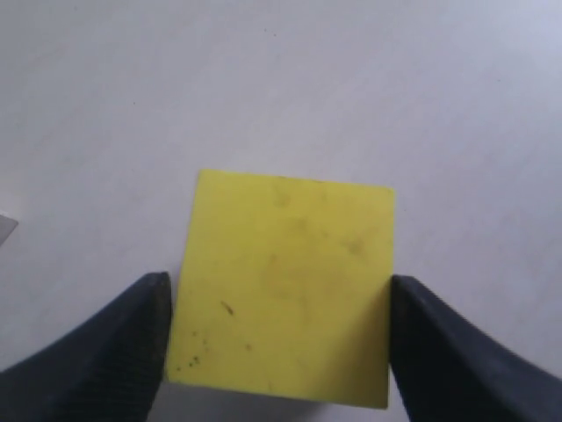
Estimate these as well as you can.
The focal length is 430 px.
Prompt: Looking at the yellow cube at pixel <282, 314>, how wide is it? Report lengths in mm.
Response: Best guess: 55 millimetres.

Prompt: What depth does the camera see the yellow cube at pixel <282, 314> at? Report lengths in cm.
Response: The camera is 11.4 centimetres from the yellow cube at pixel <282, 314>.

